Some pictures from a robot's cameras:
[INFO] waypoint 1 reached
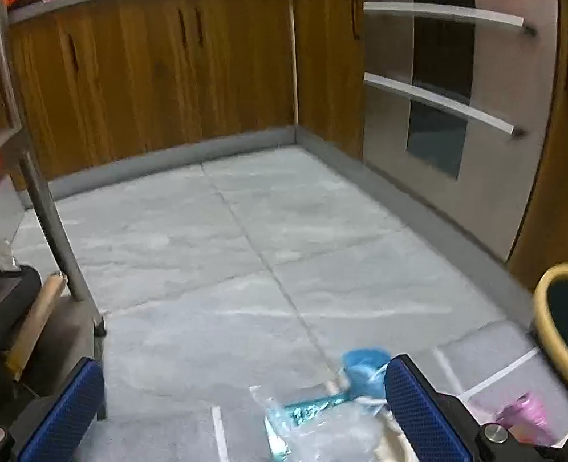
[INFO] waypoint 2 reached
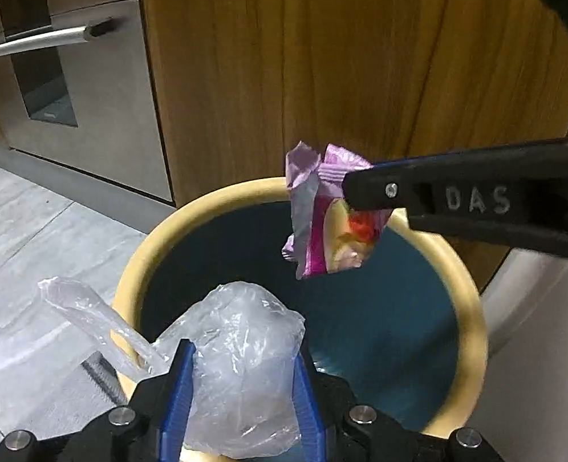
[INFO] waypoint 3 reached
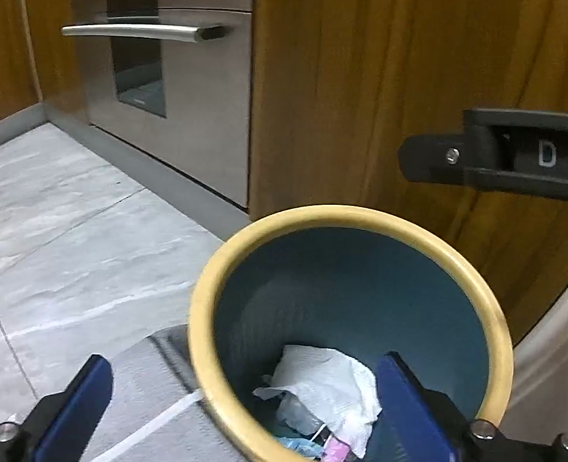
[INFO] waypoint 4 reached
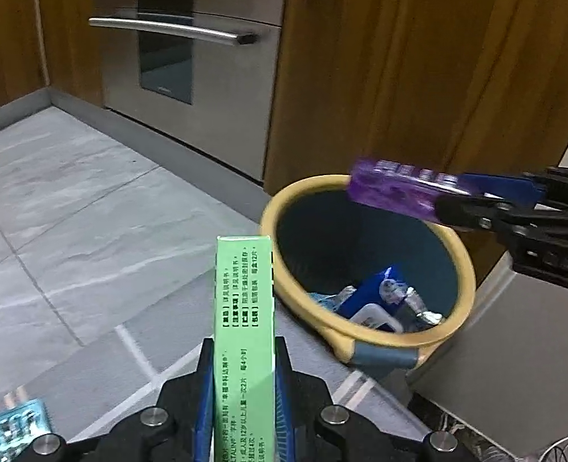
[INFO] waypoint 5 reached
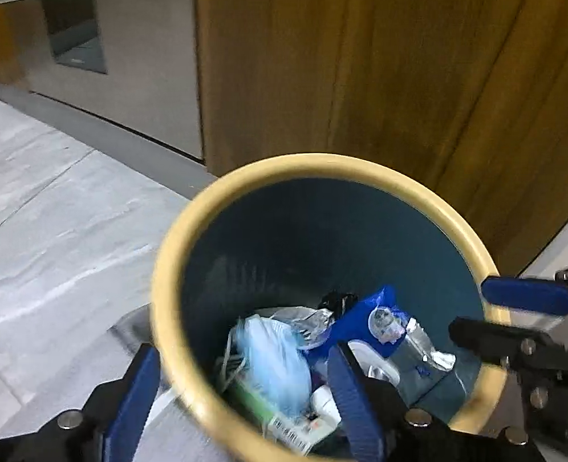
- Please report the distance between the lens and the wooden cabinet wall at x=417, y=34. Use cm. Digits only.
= 24.8
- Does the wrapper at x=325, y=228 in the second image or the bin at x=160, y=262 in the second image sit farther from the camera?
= bin
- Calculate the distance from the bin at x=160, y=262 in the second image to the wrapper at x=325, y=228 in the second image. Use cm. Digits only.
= 13.4
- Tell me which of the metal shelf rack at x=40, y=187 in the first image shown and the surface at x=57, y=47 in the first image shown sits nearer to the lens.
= metal shelf rack at x=40, y=187 in the first image shown
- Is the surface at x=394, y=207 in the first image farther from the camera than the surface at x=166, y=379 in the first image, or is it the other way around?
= surface at x=394, y=207 in the first image
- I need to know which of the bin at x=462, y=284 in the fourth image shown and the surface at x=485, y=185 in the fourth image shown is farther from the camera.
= bin at x=462, y=284 in the fourth image shown
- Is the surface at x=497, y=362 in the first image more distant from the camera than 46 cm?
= no
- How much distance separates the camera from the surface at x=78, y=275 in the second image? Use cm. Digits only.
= 55.0
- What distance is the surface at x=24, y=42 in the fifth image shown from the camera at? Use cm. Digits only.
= 53.6
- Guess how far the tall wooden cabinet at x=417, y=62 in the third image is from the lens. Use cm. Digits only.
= 29.0
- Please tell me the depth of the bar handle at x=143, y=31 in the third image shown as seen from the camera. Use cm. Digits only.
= 43.6
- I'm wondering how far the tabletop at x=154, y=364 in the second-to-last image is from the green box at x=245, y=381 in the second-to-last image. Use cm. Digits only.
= 21.8
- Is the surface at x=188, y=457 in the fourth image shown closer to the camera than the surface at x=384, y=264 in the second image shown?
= yes
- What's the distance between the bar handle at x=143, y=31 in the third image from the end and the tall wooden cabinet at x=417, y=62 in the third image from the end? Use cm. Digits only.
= 38.8
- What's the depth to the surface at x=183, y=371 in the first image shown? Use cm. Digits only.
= 59.0
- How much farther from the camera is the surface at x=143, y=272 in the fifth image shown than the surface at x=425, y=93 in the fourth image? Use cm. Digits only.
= 9.3
